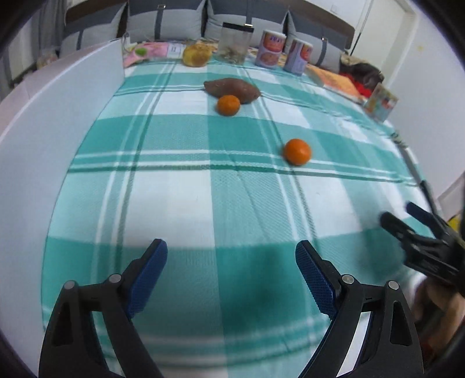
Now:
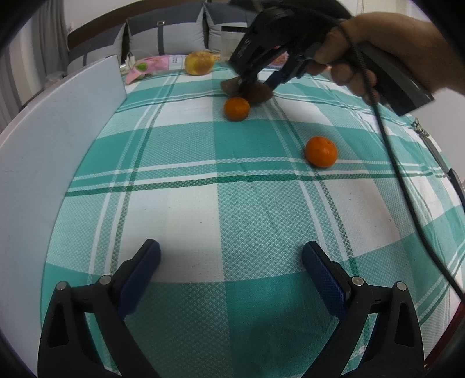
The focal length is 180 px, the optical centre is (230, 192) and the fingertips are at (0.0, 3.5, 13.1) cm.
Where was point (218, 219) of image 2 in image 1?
[210, 199]
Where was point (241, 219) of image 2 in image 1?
[228, 199]
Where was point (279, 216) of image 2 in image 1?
[260, 200]
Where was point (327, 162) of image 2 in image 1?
[301, 161]
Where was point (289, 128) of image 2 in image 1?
[273, 127]
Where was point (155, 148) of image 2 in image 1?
[156, 134]
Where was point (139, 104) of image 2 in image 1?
[138, 90]
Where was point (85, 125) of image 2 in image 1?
[88, 106]
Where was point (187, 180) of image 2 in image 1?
[185, 165]
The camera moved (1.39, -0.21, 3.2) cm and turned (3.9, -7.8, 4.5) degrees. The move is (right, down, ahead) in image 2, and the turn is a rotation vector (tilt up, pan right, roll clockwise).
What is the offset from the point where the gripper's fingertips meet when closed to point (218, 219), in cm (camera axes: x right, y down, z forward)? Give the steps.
Match in image 1: (210, 199)
Lens distortion: small
Without the rotation = (210, 199) rotated by (-3.9, 7.8, -4.5) degrees = (236, 212)
Parallax in x = 236 − 218 = 18 px
Pixels from centre = 236 − 230 = 6 px
Depth = (focal length × move right − pixels from centre × move ahead) ÷ parallax = (180 × 1.39 − 6 × 3.2) ÷ 18 = (250.2 − 19.2) ÷ 18 = 231 ÷ 18 = 12.8 cm
Right of the camera = (x − centre x) × depth ÷ focal length = (218 − 230) × 12.8 ÷ 180 = -0.9 cm
Down from the camera = (y − centre y) × depth ÷ focal length = (219 − 192) × 12.8 ÷ 180 = 1.9 cm
From the fingertips = (right, down, depth) − fingertips = (-0.9, 1.9, 12.8) − (0.0, 3.5, 13.1) = (-0.9, -1.6, -0.3) cm
If I closed now, would that point be between the fingertips? maybe
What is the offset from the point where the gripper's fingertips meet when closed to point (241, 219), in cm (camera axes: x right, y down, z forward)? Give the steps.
Match in image 1: (228, 199)
Lens distortion: small
Without the rotation = (228, 199) rotated by (-3.9, 7.8, -4.5) degrees = (254, 211)
Parallax in x = 254 − 241 = 13 px
Pixels from centre = 254 − 230 = 24 px
Depth = (focal length × move right − pixels from centre × move ahead) ÷ parallax = (180 × 1.39 − 24 × 3.2) ÷ 13 = (250.2 − 76.8) ÷ 13 = 173.4 ÷ 13 = 13.3 cm
Right of the camera = (x − centre x) × depth ÷ focal length = (241 − 230) × 13.3 ÷ 180 = 0.8 cm
Down from the camera = (y − centre y) × depth ÷ focal length = (219 − 192) × 13.3 ÷ 180 = 2.0 cm
From the fingertips = (right, down, depth) − fingertips = (0.8, 2.0, 13.3) − (0.0, 3.5, 13.1) = (0.8, -1.5, 0.2) cm
If I closed now, would that point be between the fingertips? maybe
